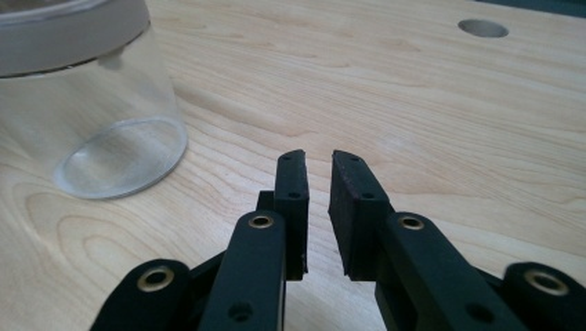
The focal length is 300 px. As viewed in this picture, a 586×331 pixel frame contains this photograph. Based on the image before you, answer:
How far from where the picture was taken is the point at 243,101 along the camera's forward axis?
0.225 meters

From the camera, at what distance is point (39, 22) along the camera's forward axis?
0.100 meters

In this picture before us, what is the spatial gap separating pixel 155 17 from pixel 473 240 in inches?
14.85

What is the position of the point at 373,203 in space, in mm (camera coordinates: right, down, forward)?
(20, 10, 75)

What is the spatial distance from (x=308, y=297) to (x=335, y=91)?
15.8 centimetres

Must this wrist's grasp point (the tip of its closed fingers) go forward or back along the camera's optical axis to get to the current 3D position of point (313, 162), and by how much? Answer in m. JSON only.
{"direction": "forward", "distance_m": 0.069}

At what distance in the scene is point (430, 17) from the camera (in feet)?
1.104

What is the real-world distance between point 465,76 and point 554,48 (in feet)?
0.374

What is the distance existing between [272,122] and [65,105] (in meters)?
0.118

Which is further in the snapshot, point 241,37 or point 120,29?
point 241,37

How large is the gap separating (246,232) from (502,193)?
0.157 meters

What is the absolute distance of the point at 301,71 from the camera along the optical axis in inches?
10.03

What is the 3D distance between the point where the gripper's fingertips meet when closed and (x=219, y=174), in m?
0.081

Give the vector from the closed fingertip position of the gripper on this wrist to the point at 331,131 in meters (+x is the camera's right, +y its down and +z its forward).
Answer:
(0.017, -0.029, 0.087)

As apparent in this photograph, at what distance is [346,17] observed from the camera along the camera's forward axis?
1.103ft

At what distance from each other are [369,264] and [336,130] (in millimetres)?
132

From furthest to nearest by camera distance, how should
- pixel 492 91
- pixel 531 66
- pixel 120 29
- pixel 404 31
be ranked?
1. pixel 404 31
2. pixel 531 66
3. pixel 492 91
4. pixel 120 29

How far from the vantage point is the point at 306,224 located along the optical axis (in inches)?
3.05

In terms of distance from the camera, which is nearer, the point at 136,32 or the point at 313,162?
the point at 136,32

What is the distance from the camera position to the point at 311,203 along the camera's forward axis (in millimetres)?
159

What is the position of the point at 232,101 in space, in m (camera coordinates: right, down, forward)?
(-0.045, -0.048, 0.225)

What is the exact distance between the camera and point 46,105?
0.117 m

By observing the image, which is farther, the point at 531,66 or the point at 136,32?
the point at 531,66

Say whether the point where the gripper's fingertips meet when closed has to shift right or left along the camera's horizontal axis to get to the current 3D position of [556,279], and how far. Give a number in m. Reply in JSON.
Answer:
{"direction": "right", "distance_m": 0.041}

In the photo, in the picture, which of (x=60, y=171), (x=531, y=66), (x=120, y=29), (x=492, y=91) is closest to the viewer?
(x=120, y=29)

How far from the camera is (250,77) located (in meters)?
0.248

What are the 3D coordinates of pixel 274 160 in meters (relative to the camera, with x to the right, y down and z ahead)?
(-0.011, -0.003, 0.182)
